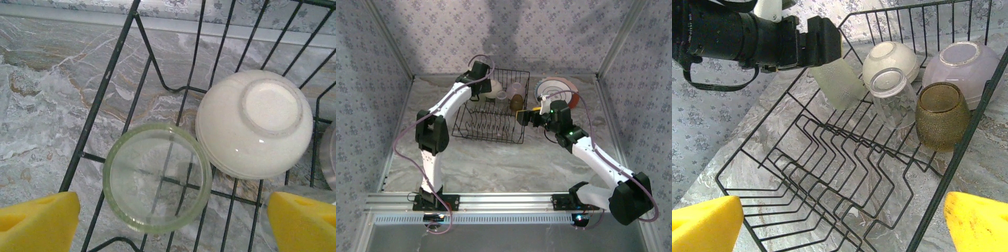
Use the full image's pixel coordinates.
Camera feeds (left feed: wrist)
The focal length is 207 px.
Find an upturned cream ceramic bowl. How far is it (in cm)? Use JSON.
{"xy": [255, 123], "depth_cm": 16.6}
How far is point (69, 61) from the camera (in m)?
0.29
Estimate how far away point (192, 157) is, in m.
0.11
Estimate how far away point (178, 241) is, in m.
0.22
